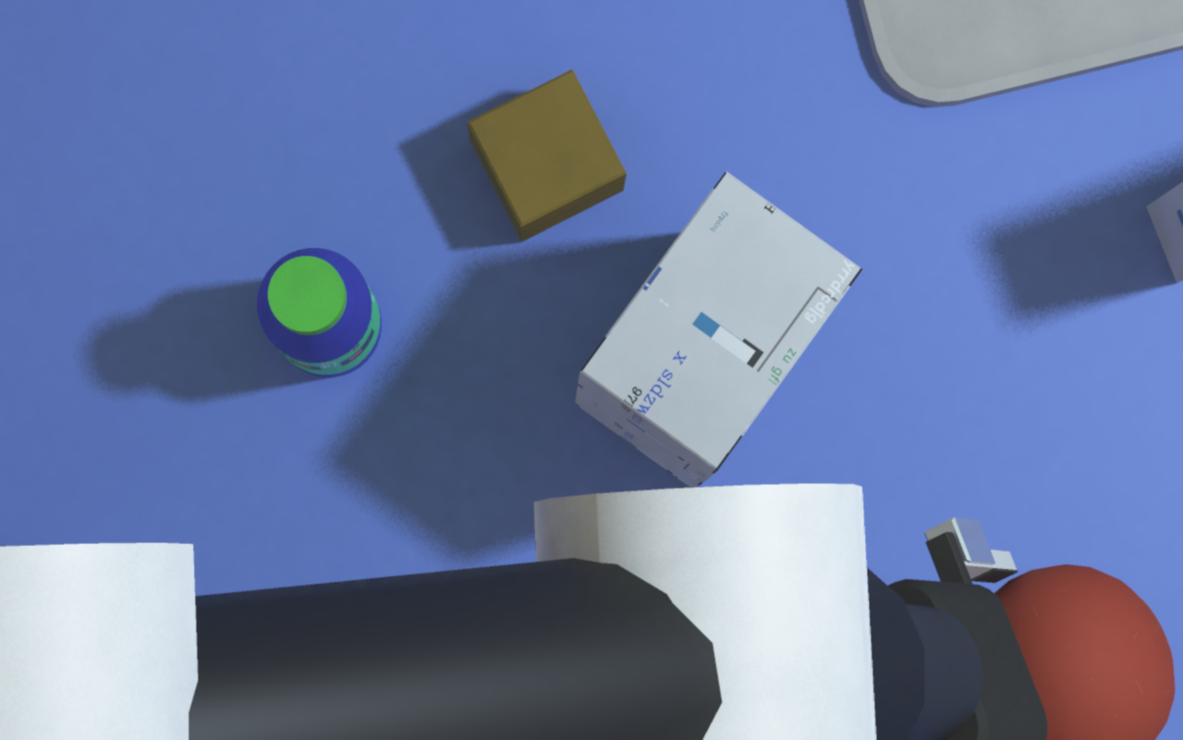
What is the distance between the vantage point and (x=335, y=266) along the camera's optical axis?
1106 mm

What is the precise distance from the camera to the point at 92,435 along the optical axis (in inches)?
47.01

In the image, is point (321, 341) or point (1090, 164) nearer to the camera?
point (321, 341)

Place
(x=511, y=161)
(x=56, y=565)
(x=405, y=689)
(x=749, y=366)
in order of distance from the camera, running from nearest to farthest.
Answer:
(x=56, y=565) < (x=405, y=689) < (x=749, y=366) < (x=511, y=161)

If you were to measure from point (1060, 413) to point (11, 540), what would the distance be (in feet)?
1.504

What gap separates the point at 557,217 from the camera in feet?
3.888

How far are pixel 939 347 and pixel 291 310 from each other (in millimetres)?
296

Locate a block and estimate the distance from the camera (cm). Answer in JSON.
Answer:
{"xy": [547, 155], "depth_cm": 115.8}

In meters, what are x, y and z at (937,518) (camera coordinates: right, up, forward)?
(0.150, -0.064, 1.197)

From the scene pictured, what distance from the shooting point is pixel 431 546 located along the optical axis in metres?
1.192

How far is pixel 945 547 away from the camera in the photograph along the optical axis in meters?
0.987

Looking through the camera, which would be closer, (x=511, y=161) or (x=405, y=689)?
(x=405, y=689)

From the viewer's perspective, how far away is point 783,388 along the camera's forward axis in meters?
1.201

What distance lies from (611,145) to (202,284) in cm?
19.1

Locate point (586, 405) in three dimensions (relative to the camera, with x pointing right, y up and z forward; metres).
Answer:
(-0.002, -0.015, 1.166)

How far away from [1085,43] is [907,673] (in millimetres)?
461

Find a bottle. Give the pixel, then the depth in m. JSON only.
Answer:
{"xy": [320, 312], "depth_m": 1.084}

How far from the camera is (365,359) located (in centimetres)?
118.9

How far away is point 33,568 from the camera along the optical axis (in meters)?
0.615
